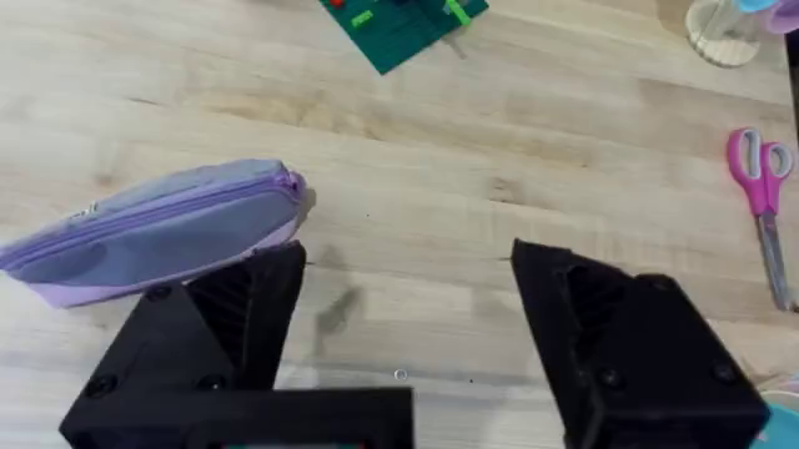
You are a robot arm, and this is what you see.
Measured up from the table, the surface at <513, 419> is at 0.0 inches.
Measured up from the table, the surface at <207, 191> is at 3.8 inches.
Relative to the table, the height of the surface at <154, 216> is 3.9 inches.
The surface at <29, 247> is 3.5 inches above the table.
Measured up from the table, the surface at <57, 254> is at 3.3 inches.
